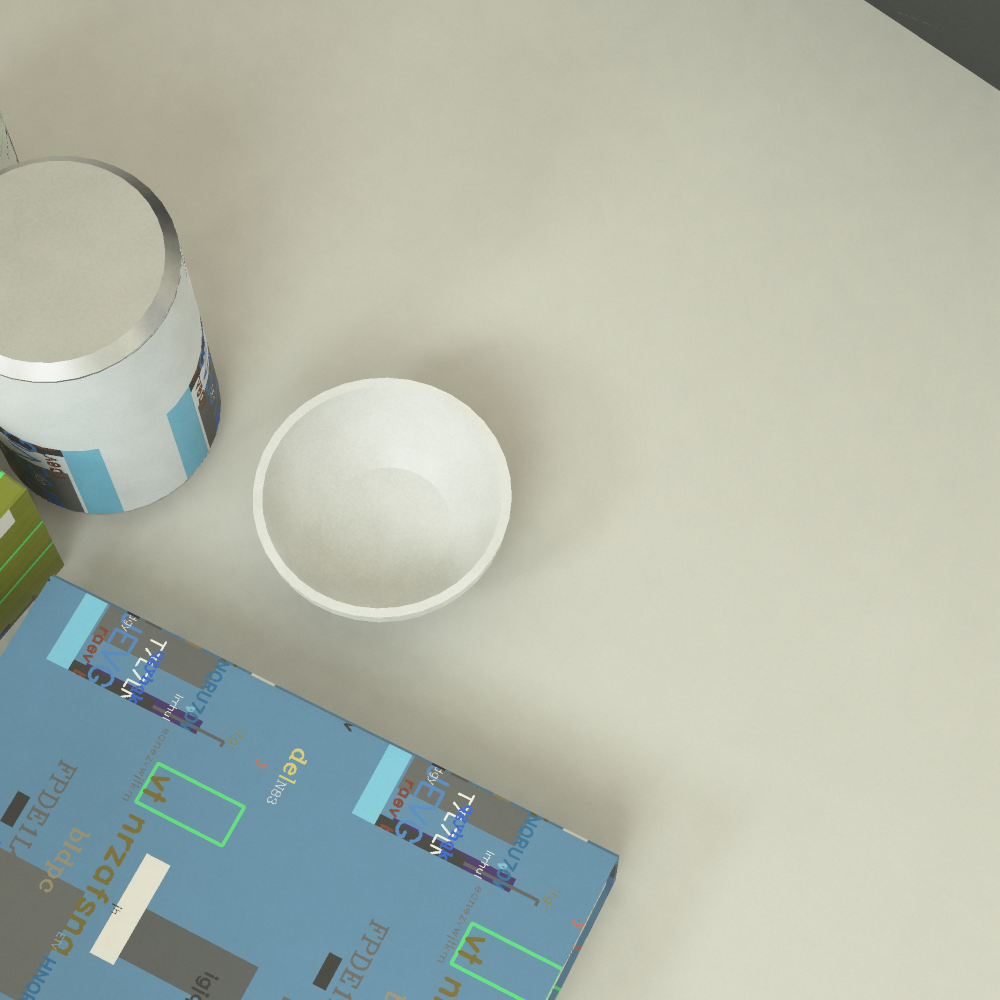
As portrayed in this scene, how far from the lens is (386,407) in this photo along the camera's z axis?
2.576ft

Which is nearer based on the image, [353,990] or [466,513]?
[353,990]

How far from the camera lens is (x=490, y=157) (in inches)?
33.18

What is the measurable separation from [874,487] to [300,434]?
18.8 cm

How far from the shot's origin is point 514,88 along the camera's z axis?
0.853 m

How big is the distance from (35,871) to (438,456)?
18.5 centimetres

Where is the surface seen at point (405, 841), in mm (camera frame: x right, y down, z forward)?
(-28, 101, 718)

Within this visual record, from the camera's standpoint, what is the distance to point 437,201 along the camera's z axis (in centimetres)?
83.7

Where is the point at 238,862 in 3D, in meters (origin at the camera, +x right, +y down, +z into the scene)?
(-0.077, 0.107, 0.716)

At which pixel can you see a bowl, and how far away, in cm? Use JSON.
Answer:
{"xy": [382, 499], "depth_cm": 79.1}

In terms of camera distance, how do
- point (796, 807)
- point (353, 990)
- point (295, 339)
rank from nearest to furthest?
1. point (353, 990)
2. point (796, 807)
3. point (295, 339)

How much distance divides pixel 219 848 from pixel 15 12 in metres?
0.326

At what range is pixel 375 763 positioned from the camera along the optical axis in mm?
727

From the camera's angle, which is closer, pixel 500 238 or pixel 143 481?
pixel 143 481

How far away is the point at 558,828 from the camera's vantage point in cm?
71.9

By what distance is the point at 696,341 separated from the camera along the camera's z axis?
2.676 feet

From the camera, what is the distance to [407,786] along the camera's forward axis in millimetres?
725

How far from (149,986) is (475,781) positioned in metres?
0.121
